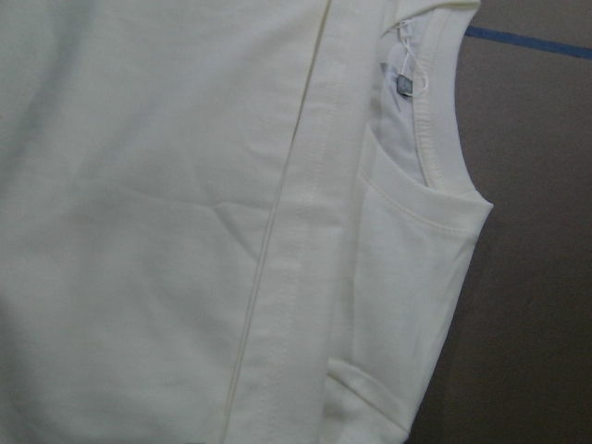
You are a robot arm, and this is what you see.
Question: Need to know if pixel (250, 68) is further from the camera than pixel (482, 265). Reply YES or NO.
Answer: YES

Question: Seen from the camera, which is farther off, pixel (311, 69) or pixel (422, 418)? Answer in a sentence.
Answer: Pixel (311, 69) is the more distant one.

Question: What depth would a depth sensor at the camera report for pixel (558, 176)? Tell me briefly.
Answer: Close to 26.7 cm.

